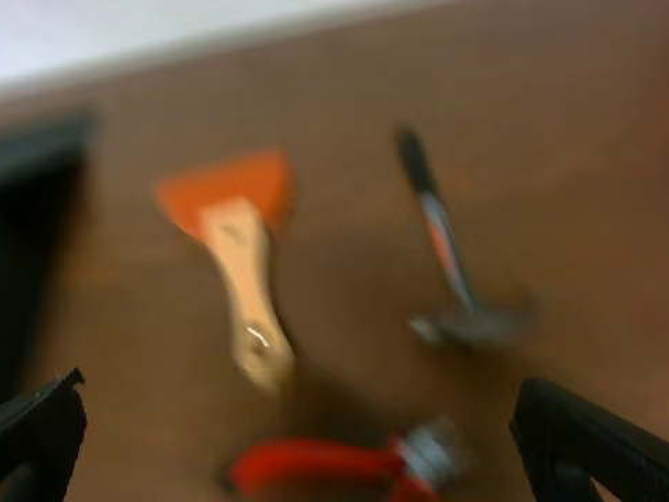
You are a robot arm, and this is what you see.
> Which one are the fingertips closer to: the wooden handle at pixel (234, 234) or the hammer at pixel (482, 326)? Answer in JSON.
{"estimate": "hammer"}
